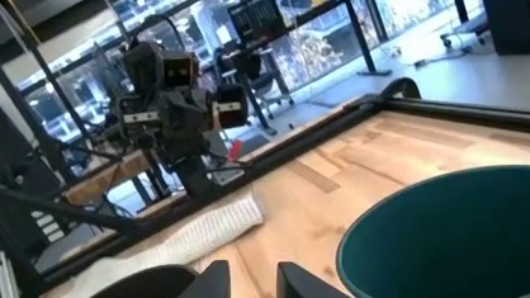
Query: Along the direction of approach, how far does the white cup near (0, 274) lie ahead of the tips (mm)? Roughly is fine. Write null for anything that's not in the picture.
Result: null
